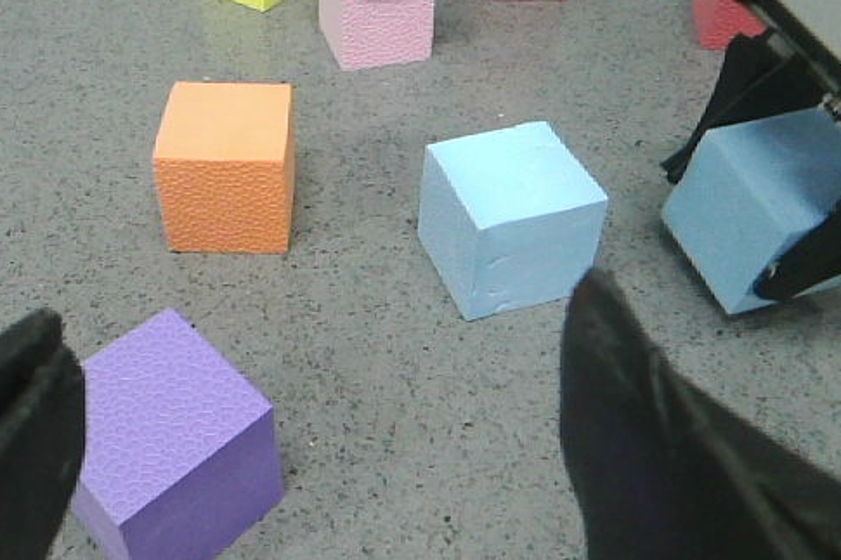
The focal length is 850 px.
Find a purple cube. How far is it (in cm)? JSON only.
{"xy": [179, 470], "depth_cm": 26.5}
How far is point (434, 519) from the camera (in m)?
0.314
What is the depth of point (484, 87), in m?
0.526
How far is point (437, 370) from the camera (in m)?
0.365
